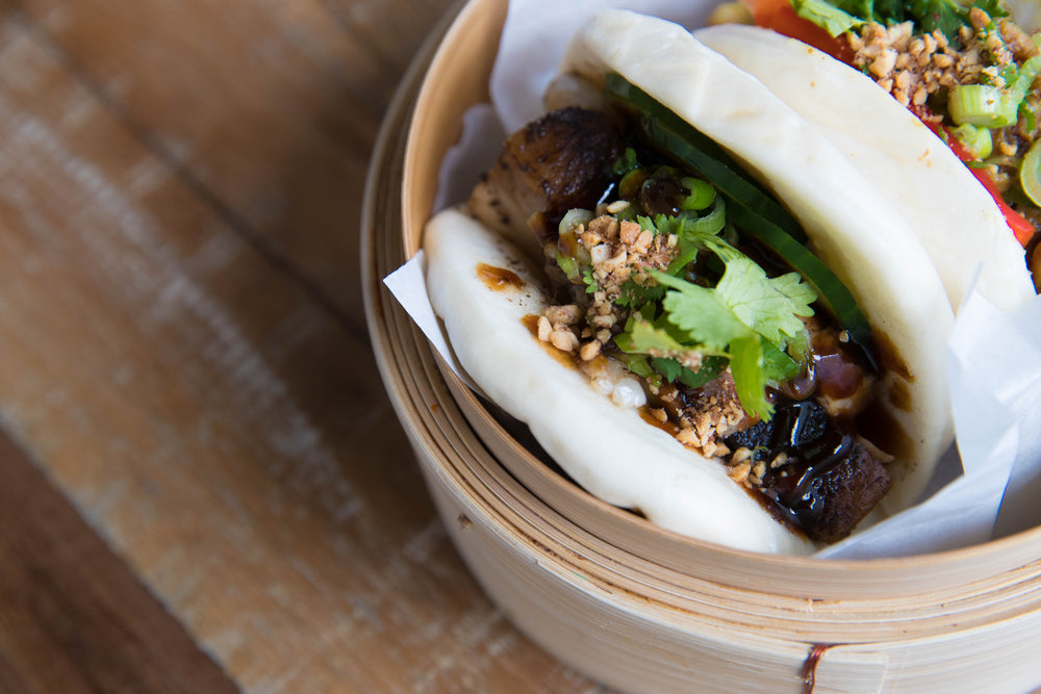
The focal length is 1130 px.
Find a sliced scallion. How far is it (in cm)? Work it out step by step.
Pixel: (983, 106)
Edge pixels: (947, 102), (1018, 110)
Size in pixels = √((1018 − 947)² + (110 − 102)²) = 71 px
Real size ≈ 1.4 cm
Distance = focal length × real size / size in pixels = 1130 × 1.4 / 71 = 22.3 cm
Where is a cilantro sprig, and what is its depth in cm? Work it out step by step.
Pixel: (728, 325)
Edge pixels: (630, 316), (807, 333)
Size in pixels = √((807 − 630)² + (333 − 316)²) = 178 px
Real size ≈ 3.1 cm
Distance = focal length × real size / size in pixels = 1130 × 3.1 / 178 = 19.7 cm
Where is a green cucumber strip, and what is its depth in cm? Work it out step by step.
Pixel: (750, 212)
Edge pixels: (614, 73), (877, 370)
Size in pixels = √((877 − 614)² + (370 − 73)²) = 397 px
Real size ≈ 7.5 cm
Distance = focal length × real size / size in pixels = 1130 × 7.5 / 397 = 21.3 cm
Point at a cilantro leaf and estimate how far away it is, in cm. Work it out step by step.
Pixel: (766, 300)
Edge pixels: (724, 274), (805, 326)
Size in pixels = √((805 − 724)² + (326 − 274)²) = 96 px
Real size ≈ 1.7 cm
Distance = focal length × real size / size in pixels = 1130 × 1.7 / 96 = 20.0 cm
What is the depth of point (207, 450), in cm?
30.1
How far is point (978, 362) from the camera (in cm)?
19.4
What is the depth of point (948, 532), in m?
0.205
